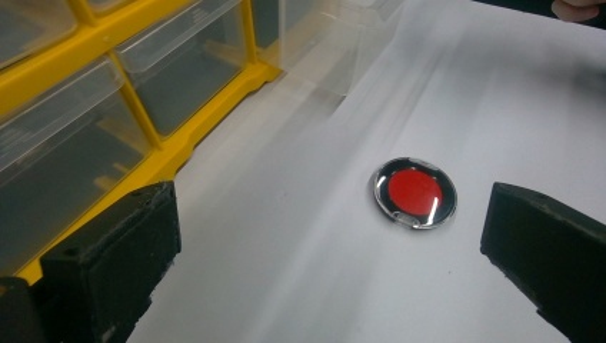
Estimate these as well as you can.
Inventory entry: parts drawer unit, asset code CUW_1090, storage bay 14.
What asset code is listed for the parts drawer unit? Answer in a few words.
CUW_1090
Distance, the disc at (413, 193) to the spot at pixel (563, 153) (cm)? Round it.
15
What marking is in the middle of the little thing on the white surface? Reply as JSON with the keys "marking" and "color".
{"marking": "solid dot", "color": "red"}
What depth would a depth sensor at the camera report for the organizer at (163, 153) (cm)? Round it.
23
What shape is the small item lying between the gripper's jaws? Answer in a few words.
Round and flat
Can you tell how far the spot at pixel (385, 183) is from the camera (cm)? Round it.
24
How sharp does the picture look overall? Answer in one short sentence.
The picture is somewhat soft and grainy.
